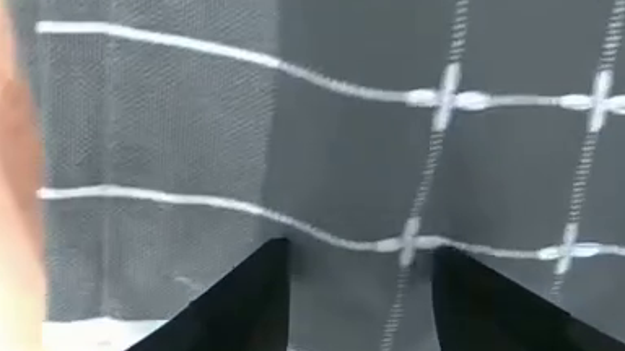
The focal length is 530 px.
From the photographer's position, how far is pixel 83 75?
3.94 inches

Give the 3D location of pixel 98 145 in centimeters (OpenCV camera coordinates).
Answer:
(-4.2, -0.6, 10.4)

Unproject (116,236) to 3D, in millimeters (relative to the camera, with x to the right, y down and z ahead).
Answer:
(-41, 13, 110)

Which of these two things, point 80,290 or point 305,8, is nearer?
point 305,8

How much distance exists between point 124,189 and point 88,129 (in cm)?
1.4

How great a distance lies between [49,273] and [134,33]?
0.186ft

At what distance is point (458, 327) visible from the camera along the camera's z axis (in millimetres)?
89

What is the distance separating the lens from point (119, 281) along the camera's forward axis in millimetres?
113

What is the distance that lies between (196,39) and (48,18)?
28 millimetres

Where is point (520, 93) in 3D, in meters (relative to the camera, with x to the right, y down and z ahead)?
(0.038, -0.015, 0.096)

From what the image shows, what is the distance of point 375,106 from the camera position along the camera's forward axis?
0.097 meters

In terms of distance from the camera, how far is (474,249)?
0.106 metres

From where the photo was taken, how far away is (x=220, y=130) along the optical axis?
3.99 inches

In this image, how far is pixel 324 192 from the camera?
103 mm

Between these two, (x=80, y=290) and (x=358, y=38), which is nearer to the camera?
(x=358, y=38)

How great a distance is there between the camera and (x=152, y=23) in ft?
0.314

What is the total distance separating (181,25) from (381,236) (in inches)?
2.19

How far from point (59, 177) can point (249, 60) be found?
1.85 inches

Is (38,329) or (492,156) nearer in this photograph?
(492,156)

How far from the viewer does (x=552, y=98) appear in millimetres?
96

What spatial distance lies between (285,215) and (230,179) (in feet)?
0.043
